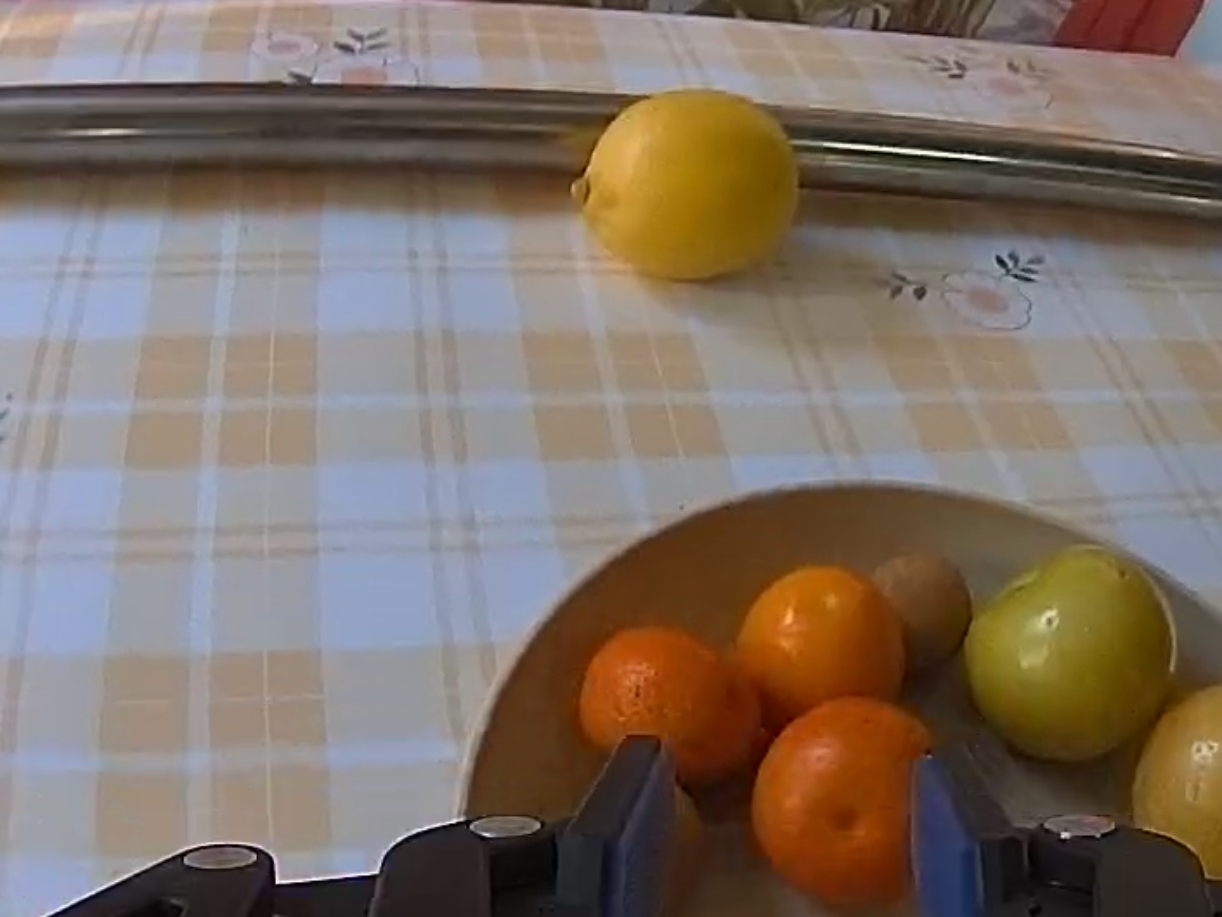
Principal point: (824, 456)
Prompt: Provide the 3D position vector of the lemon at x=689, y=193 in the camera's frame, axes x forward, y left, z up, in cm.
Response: (35.6, 2.7, 7.4)

